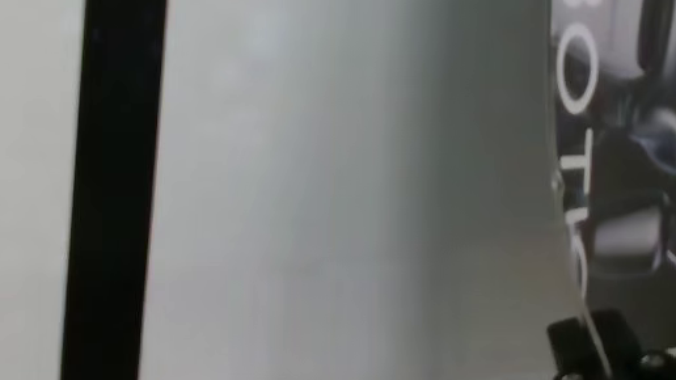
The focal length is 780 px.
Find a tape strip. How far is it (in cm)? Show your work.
Pixel: (114, 174)
Edges: (75, 172), (154, 178)
Apparent span = √((154 − 75)² + (178 − 172)²) = 79 px
Real span ≈ 1.6 cm
Depth = focal length × real span / apparent span = 780 × 1.6 / 79 = 15.8 cm
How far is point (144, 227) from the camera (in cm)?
17.0
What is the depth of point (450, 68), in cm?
21.6
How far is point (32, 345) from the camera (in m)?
0.160
